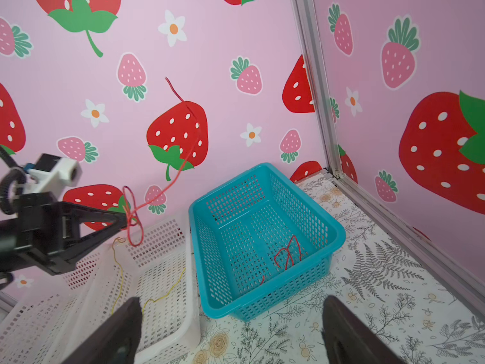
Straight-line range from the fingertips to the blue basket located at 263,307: 34.0 cm.
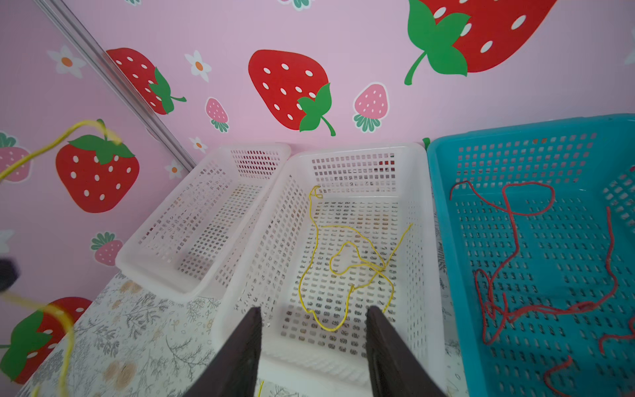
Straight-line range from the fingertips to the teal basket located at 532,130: 41.8 cm.
